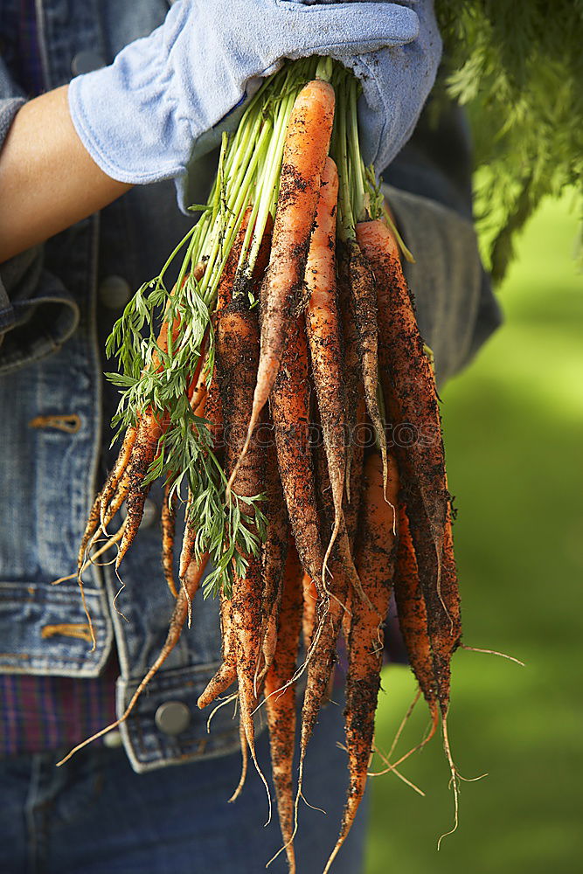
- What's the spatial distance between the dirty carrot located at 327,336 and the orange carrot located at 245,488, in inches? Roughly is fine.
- My estimate is 3 in.
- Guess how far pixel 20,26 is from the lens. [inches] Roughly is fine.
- Roughly 28 in from the viewpoint.
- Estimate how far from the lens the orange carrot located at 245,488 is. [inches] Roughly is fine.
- Depth: 24 in.
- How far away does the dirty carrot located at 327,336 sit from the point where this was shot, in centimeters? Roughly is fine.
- It's 59 cm away.
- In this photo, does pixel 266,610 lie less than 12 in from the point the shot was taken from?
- No
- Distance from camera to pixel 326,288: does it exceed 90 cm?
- No
